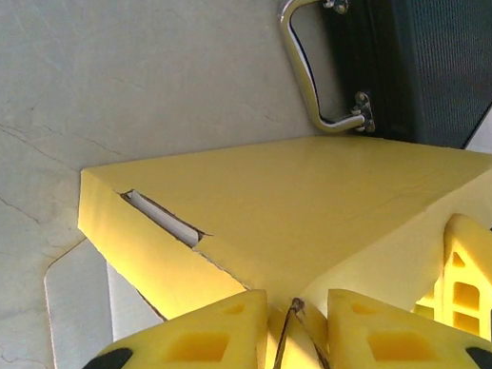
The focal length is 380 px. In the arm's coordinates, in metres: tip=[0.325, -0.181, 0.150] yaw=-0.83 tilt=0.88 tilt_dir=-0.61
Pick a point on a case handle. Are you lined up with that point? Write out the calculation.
Case handle: pixel (302, 53)
Spot straight below the gripper: (297, 310)
Offset right in the picture ≈ 0.141 m
Offset up in the picture ≈ 0.064 m
Picture right, in the arm's axes = (cos(yaw), sin(yaw)) = (cos(-0.83), sin(-0.83)) = (0.675, -0.738)
Picture up, in the arm's axes = (-sin(yaw), cos(yaw)) = (0.738, 0.675)
Move = offset right * picture right + offset up * picture up = 0.141 * (0.675, -0.738) + 0.064 * (0.738, 0.675) = (0.142, -0.061) m
Goal = tip + move = (0.325, -0.181) + (0.142, -0.061) = (0.467, -0.242) m
Distance to move = sqrt(0.142^2 + (-0.061)^2) = 0.155 m
Lined up (within 0.02 m)? 0.155 >= 0.02, so no
